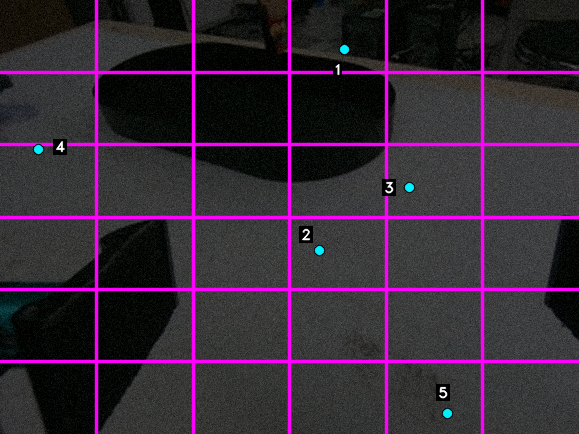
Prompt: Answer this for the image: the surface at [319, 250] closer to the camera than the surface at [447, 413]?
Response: nope

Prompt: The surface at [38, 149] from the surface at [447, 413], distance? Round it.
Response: ~39 cm

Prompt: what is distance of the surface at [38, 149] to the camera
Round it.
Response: ~37 cm

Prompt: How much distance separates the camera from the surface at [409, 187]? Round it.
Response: ~27 cm

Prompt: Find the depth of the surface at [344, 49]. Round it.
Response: ~157 cm

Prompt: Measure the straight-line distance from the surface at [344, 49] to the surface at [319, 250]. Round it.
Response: ~152 cm

